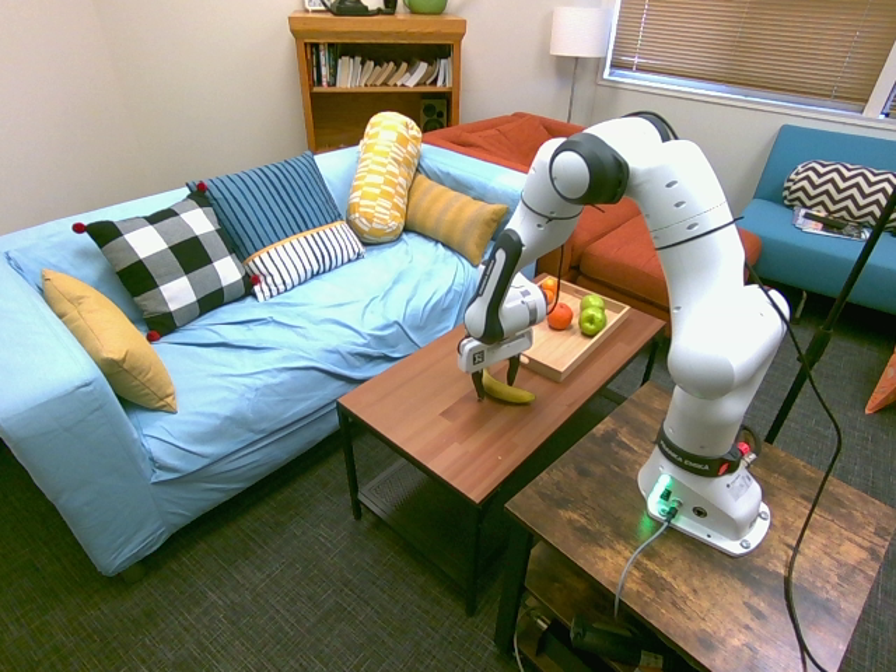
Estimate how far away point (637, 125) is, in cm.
82.0
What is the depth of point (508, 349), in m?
1.306
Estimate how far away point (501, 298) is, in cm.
104.7
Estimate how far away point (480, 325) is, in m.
1.095
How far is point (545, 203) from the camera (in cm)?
94.7
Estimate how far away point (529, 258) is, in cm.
100.0
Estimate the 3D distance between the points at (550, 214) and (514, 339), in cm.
41.5
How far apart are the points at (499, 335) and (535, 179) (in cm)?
30.5
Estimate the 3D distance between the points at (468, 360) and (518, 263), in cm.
32.1
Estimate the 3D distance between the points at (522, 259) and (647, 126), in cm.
29.4
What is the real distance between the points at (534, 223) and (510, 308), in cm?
19.2
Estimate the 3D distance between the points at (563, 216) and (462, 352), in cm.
41.5
